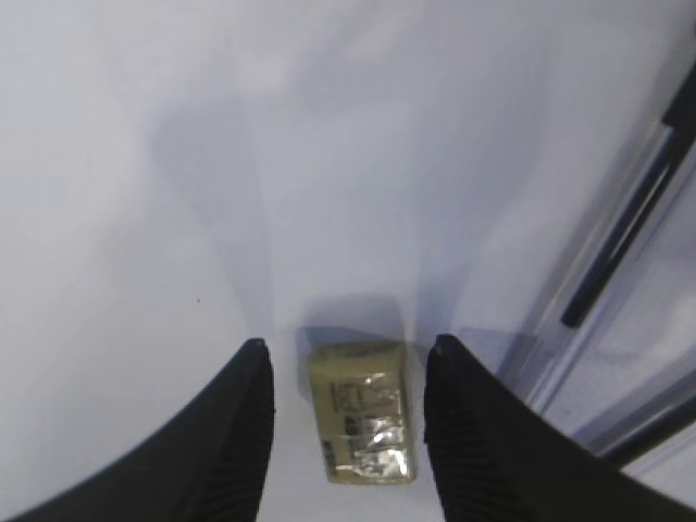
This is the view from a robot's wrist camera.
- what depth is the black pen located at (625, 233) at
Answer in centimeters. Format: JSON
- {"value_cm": 11.1}
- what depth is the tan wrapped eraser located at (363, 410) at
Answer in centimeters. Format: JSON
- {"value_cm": 12.3}
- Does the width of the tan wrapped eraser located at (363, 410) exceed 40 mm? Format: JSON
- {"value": false}
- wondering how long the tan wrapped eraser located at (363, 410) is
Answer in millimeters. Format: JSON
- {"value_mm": 33}
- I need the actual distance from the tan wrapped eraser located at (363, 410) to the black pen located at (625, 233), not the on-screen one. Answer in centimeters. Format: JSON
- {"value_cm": 6.8}
